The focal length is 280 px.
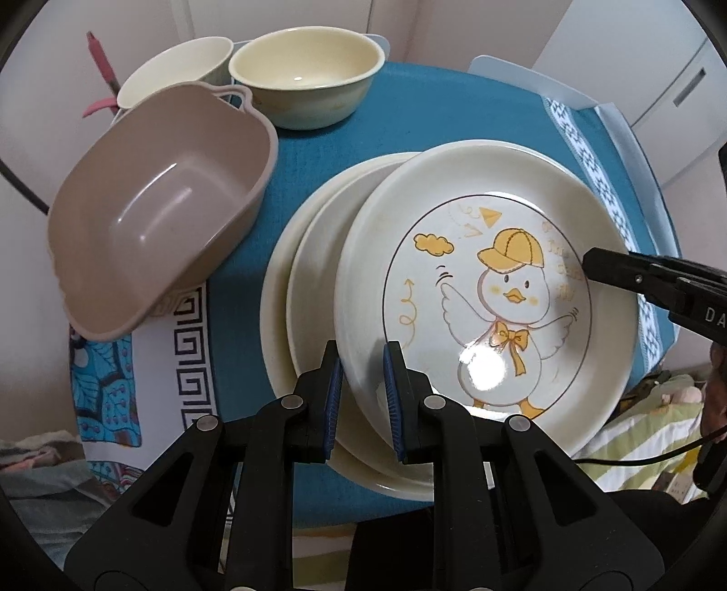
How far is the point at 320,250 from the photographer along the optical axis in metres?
0.135

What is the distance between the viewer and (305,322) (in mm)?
128

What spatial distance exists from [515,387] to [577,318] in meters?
0.067

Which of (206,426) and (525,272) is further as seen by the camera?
(525,272)

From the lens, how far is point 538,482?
0.043 metres

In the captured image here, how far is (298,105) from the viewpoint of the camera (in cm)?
16.6

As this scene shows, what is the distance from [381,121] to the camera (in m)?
0.211

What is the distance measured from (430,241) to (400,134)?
122mm

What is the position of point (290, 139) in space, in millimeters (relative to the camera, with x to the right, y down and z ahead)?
(-58, -118, 196)

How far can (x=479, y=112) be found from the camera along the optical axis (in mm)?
237

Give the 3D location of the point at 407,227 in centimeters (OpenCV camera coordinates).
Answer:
(2.4, -3.1, 14.3)

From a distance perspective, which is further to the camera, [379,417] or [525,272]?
[525,272]

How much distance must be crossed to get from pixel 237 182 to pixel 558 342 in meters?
0.240

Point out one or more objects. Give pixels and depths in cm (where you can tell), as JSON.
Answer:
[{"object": "white bowl", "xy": [176, 68]}, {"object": "cream bowl", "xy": [306, 77], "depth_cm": 21.1}, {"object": "yellow-capped duck", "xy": [500, 282], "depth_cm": 14.8}, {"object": "taupe handled basin", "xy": [159, 199]}]

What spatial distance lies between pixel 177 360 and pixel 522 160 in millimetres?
242

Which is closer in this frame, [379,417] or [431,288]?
[379,417]

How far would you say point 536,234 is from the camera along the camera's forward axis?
0.150 meters

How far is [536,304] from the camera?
147mm
